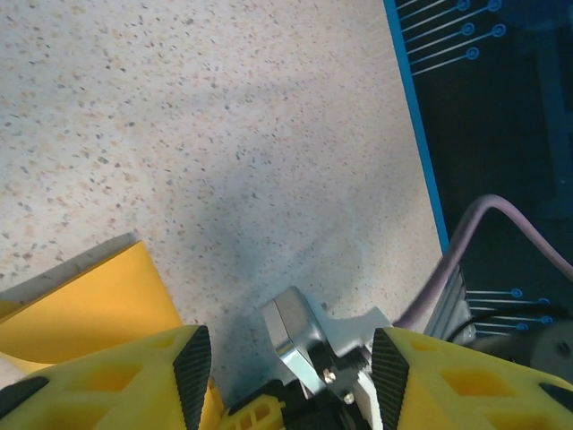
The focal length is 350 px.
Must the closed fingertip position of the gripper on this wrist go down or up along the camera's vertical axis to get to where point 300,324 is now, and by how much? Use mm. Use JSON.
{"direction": "down", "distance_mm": 19}

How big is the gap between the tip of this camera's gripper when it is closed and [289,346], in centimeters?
7.2

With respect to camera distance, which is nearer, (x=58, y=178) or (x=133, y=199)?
(x=58, y=178)

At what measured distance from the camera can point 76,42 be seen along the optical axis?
180 mm

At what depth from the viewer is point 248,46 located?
0.281 metres

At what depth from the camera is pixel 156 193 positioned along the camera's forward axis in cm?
20.6

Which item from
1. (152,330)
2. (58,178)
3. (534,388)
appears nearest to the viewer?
(534,388)

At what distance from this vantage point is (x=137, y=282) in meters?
0.187

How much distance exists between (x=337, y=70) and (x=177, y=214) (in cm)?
27.0

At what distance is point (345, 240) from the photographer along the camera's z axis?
36.3cm

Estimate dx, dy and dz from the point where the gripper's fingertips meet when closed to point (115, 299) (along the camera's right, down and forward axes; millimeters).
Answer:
(-89, 9, 84)

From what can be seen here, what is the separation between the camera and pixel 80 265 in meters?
0.170

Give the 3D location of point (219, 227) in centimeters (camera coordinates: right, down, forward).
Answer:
(-4.6, 0.9, 23.9)

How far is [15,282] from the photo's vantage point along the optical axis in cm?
15.0

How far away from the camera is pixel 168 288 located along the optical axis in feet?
0.674

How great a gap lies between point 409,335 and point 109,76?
19.8 cm

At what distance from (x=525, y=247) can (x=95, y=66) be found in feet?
2.185

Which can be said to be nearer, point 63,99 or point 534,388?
point 534,388

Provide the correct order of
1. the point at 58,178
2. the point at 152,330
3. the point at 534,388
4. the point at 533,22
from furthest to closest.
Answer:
the point at 533,22 > the point at 152,330 > the point at 58,178 > the point at 534,388

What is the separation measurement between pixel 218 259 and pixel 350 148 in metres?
0.223

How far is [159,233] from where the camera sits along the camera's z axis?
0.205 meters

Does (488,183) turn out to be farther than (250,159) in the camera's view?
Yes

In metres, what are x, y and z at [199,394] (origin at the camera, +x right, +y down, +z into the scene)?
(-0.021, 0.044, 0.085)

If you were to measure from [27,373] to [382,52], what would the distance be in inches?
20.59

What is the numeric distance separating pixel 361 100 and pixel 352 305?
24.4 cm

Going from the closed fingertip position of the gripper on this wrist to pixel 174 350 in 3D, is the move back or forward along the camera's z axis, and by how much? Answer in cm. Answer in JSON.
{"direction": "back", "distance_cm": 1.9}

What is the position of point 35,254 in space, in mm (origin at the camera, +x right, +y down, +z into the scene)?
(-114, 18, 157)
